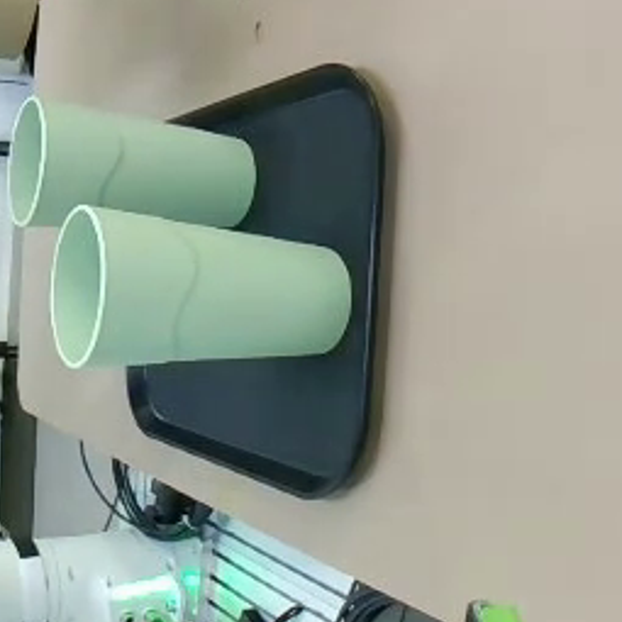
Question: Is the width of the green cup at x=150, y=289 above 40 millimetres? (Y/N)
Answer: Y.

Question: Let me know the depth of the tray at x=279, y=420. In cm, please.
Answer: 58.3 centimetres.

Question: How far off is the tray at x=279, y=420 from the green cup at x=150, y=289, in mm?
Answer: 176 millimetres.

